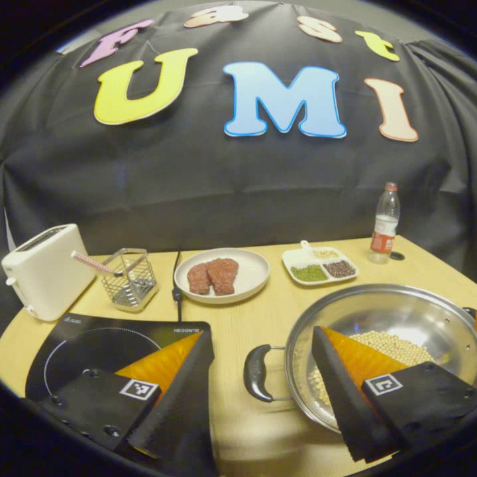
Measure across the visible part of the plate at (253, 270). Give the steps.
Real size ~ 22.3 cm
Edges: (173, 275), (268, 275)
Apparent size = 268 - 173 = 95 px
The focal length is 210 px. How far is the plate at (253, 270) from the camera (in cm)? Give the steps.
Depth = focal length * real size / apparent size = 210 * 22.3 / 95 = 49.3 cm
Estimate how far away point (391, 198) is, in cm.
44.4
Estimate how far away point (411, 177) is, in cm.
59.3
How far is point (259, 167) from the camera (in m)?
0.558
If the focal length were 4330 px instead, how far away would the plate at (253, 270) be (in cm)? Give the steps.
Depth = focal length * real size / apparent size = 4330 * 22.3 / 95 = 1016.4 cm
